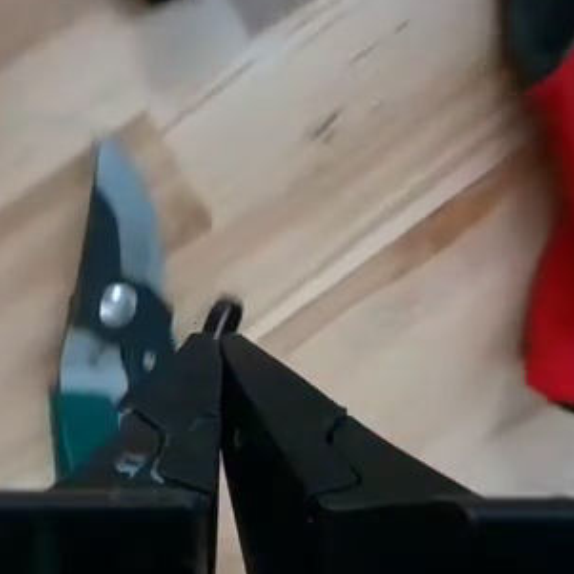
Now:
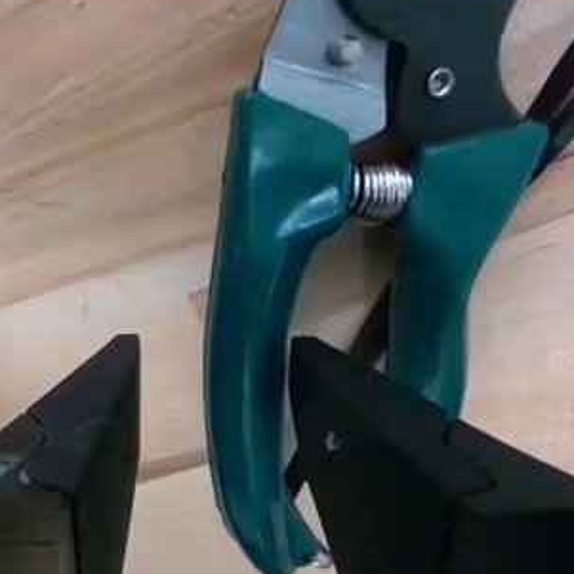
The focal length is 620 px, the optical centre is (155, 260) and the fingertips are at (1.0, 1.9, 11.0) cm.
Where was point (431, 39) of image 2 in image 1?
[137, 339]
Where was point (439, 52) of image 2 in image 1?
[143, 342]
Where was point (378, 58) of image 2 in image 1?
[116, 351]
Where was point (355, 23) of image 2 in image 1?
[103, 339]
